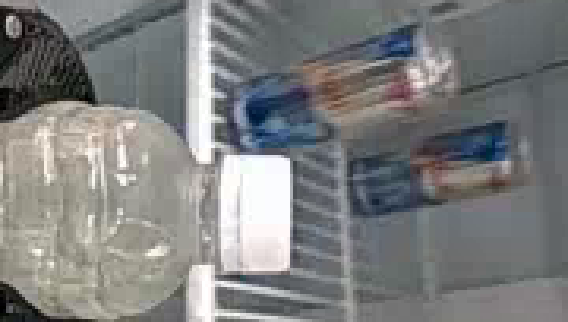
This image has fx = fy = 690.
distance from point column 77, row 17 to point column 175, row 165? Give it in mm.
407mm
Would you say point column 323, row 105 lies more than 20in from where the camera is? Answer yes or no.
no
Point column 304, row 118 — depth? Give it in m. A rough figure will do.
0.40m
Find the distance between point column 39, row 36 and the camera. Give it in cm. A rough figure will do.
16cm
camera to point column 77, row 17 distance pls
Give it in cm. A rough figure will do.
53cm
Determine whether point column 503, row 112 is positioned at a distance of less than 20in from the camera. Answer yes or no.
no
